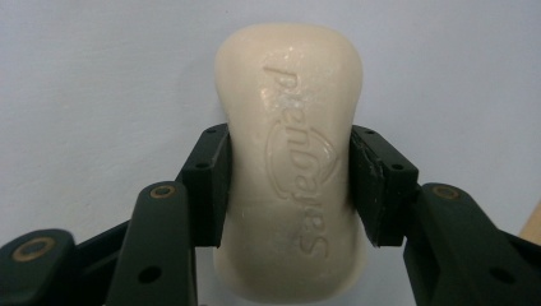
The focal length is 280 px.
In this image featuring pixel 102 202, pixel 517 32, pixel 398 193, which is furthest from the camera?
pixel 517 32

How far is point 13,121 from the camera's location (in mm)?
108

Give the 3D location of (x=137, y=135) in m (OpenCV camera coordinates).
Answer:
(-0.054, -0.007, 0.112)

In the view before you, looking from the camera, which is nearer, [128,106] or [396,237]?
[396,237]

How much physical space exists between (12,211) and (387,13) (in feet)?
0.580

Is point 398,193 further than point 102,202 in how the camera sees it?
No

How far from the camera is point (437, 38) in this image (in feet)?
0.419

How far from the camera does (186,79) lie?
0.115 metres

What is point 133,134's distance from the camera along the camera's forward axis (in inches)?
4.42

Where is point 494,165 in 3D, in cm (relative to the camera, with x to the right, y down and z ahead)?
(10.4, 0.5, 12.7)

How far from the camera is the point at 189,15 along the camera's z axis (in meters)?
0.116

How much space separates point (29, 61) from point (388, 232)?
0.145 metres

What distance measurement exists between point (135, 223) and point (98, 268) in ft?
0.048

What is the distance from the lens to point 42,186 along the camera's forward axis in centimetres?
10.8

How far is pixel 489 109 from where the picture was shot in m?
0.129

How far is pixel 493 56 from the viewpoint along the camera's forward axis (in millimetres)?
130

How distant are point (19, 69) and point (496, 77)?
207 mm

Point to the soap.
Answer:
(290, 166)
